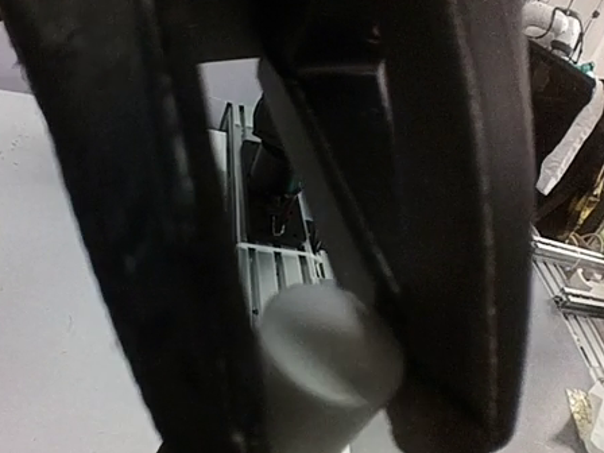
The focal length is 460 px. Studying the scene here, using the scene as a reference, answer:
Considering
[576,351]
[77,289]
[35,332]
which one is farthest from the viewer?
[576,351]

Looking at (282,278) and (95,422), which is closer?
(95,422)

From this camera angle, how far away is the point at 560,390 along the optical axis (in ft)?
1.686

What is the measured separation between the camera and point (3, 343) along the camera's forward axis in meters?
0.318

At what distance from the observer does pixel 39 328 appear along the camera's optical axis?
34.4cm

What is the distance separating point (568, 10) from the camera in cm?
165.6

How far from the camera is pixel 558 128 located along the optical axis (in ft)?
4.367

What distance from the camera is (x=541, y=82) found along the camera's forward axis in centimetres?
135.2

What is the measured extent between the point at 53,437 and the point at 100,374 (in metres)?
0.070

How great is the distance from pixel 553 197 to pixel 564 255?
787 millimetres

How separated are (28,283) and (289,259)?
27.4 cm

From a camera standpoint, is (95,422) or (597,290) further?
(597,290)

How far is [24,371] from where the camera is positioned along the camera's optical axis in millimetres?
311

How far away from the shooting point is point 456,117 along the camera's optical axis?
0.035 meters

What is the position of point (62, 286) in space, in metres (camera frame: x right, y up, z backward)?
(-0.221, -0.058, -0.384)

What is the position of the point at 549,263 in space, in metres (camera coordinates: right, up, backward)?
(0.445, -0.068, -0.744)

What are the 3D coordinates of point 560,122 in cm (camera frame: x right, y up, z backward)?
(85.5, 33.0, -132.5)

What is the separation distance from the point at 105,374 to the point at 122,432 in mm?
53

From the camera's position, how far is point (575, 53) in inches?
63.81

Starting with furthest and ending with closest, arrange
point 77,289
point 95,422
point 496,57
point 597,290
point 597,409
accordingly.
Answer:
point 597,290 > point 597,409 > point 77,289 > point 95,422 > point 496,57

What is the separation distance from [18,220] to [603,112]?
4.981 feet

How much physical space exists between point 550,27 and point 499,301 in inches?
82.61

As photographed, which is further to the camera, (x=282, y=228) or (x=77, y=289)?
(x=282, y=228)
